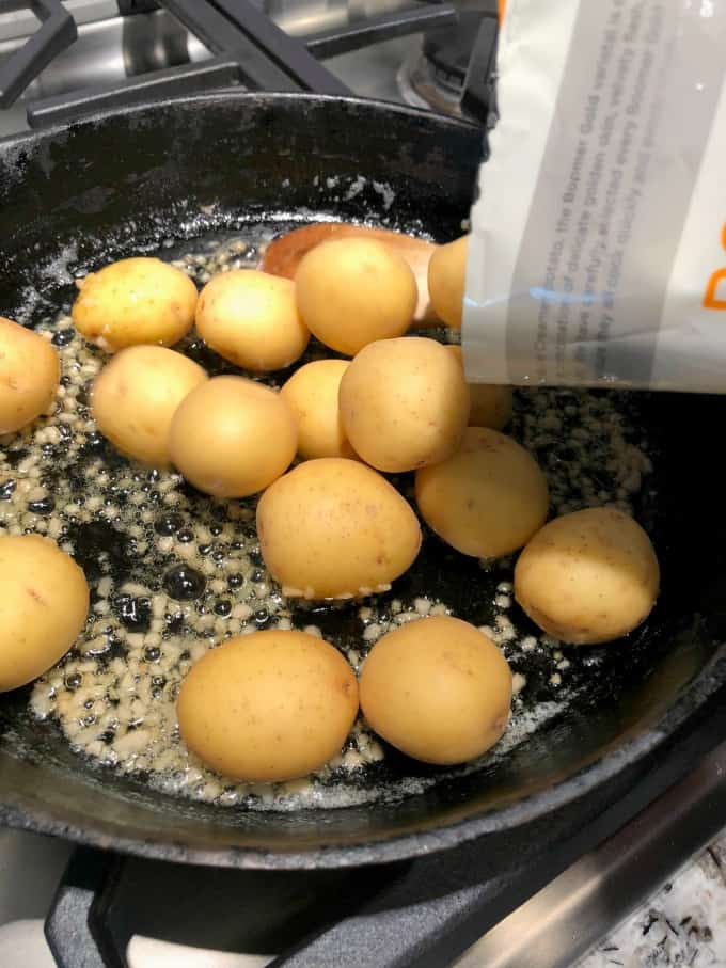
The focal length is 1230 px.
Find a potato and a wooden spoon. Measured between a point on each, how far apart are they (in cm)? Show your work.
Potato: at (268, 705), depth ≈ 31.0 cm
Wooden spoon: at (328, 231), depth ≈ 42.7 cm
Gap in the image plane ≈ 14.5 cm
Depth gap = 42.7 - 31.0 = 11.7 cm
Straight-line distance = √(gap in the image plane² + depth gap²) = √(14.5² + 11.7²) = 18.6 cm
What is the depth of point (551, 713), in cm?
34.2
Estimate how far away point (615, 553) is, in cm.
33.6
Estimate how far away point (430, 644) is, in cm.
32.1
